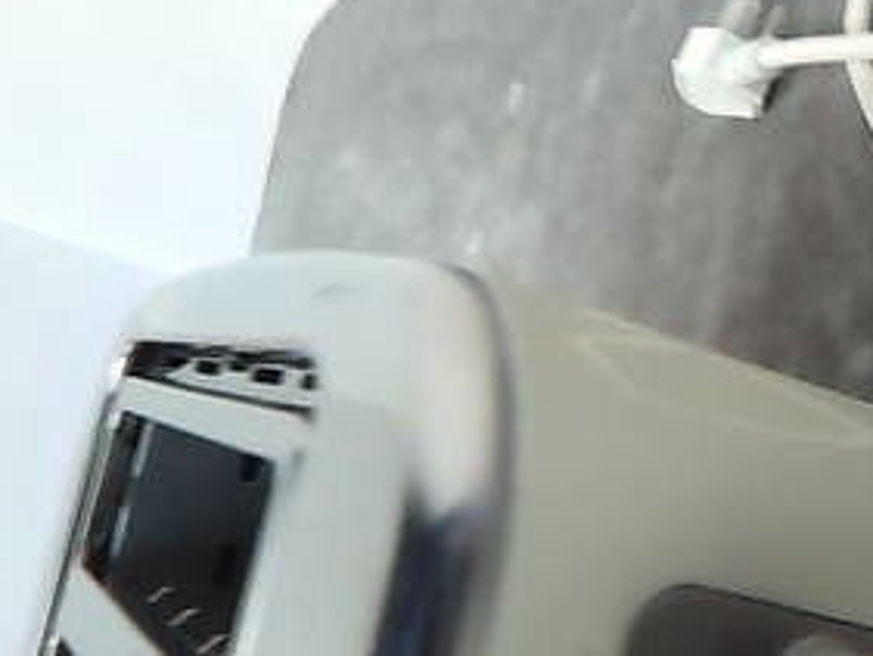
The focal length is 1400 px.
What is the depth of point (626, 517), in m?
0.170
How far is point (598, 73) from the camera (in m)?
0.605
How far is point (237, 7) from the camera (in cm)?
105.8
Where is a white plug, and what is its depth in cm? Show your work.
Position in the image: (716, 69)
Edges: (692, 31), (775, 73)
Size in pixels = √((775 - 692)² + (73 - 31)²) = 93 px
True size ≈ 3.2 cm
Depth = focal length × true size / size in pixels = 1400 × 3.2 / 93 = 48.2 cm
